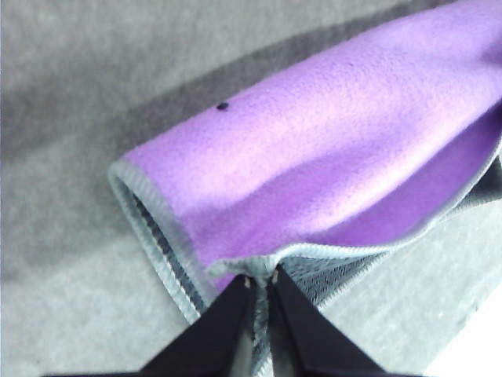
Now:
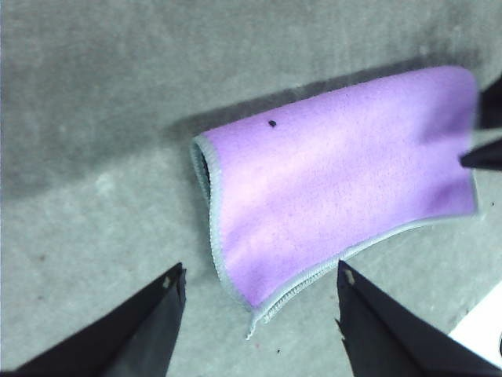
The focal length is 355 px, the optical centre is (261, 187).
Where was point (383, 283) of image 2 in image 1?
[387, 301]
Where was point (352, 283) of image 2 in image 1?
on the gripper
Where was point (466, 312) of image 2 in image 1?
[475, 310]
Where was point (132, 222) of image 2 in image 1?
[30, 300]
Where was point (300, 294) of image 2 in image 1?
hidden
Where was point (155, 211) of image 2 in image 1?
[66, 279]
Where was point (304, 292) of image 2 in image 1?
hidden
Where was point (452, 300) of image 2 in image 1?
[461, 302]
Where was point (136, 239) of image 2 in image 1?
[41, 321]
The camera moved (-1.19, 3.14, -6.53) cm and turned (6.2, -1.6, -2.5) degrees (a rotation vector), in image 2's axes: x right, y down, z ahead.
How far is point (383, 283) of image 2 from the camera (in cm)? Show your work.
In image 1: (387, 301)
Lens distortion: small
Corrected for the turn = (387, 301) rotated by (-6.2, 1.6, 2.5) degrees = (398, 353)
Disparity in y = 353 - 283 = 70 px
Pixels from centre = 353 - 187 = 166 px
Depth = (focal length * move down - pixels from centre * move ahead) / disparity = (355 * 3.14 - 166 * (-6.53)) / 70 = (1114.7 - (-1083.98)) / 70 = 2198.68 / 70 = 31.4 cm
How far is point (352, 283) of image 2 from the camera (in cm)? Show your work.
In image 1: it moves with the camera, so can't triangulate
Depth by eye ~ 10.9 cm
